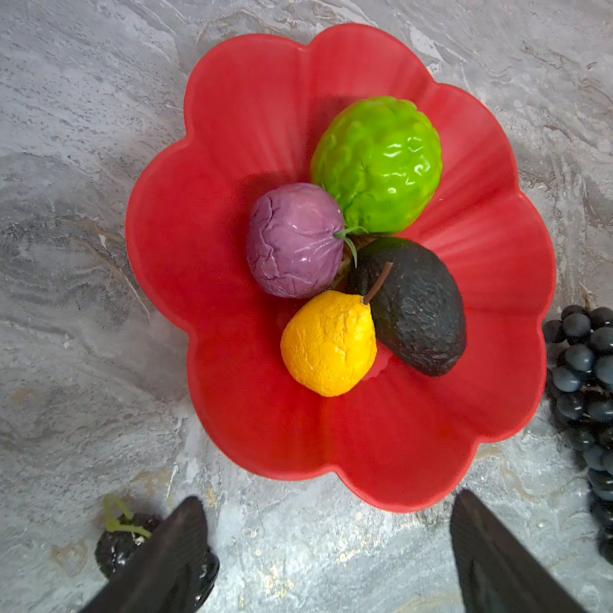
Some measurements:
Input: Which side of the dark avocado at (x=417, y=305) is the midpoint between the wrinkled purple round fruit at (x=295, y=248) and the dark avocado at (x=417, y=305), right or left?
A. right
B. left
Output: B. left
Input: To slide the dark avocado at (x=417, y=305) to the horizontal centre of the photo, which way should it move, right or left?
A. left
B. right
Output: A. left
